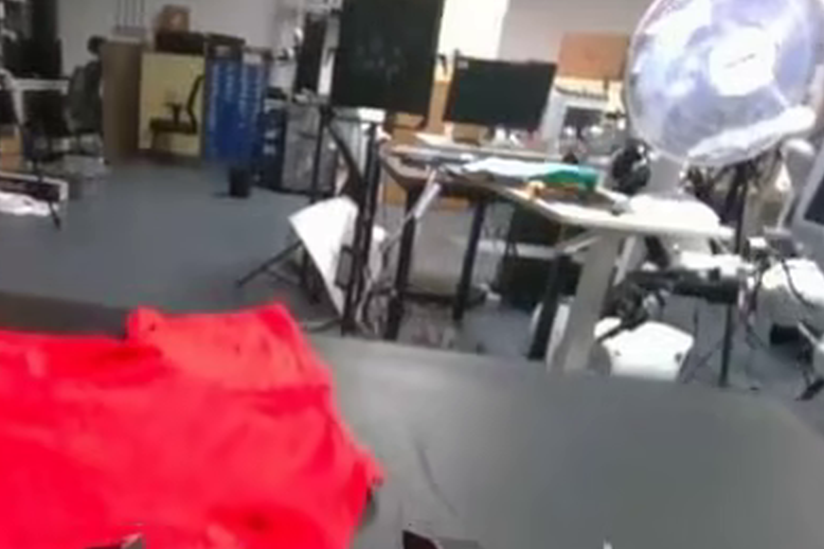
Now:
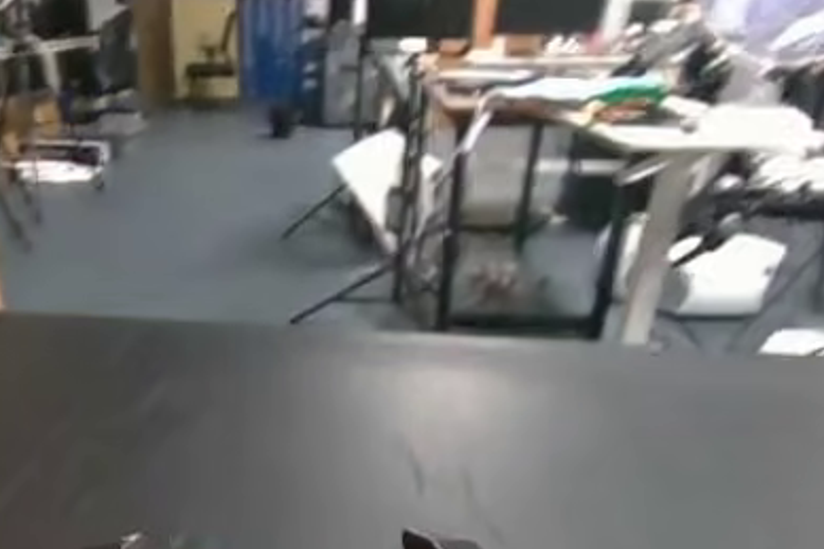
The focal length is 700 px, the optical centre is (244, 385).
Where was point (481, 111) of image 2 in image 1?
[432, 182]
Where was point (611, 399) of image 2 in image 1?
[548, 404]
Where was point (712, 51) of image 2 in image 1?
[637, 154]
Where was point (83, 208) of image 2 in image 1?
[39, 241]
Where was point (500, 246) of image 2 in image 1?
[441, 315]
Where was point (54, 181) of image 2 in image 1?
[10, 212]
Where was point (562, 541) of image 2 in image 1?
[505, 508]
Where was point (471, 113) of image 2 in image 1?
[422, 184]
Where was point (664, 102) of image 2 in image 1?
[596, 189]
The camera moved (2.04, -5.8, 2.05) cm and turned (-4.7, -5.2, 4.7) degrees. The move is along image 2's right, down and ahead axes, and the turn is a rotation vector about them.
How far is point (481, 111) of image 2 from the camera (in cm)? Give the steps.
In image 1: (432, 182)
Lens distortion: small
With the camera's turn undone = (432, 182) rotated by (4.7, 5.2, -4.7) degrees = (488, 93)
Disparity in y = 93 - 111 = -18 px
Pixels from centre = 93 - 385 = -292 px
Depth = (focal length × move down - pixels from centre × move ahead) / disparity = (700 × (-5.8) - (-292) × 2.05) / (-18) = (-4060 - (-598.6)) / (-18) = -3461.4 / (-18) = 192.3 cm
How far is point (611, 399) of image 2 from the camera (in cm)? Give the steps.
In image 1: (548, 404)
Lens distortion: small
With the camera's turn undone = (548, 404) rotated by (4.7, 5.2, -4.7) degrees = (626, 317)
Disparity in y = 317 - 399 = -82 px
Pixels from centre = 317 - 385 = -68 px
Depth = (focal length × move down - pixels from centre × move ahead) / disparity = (700 × (-5.8) - (-68) × 2.05) / (-82) = (-4060 - (-139.4)) / (-82) = -3920.6 / (-82) = 47.8 cm
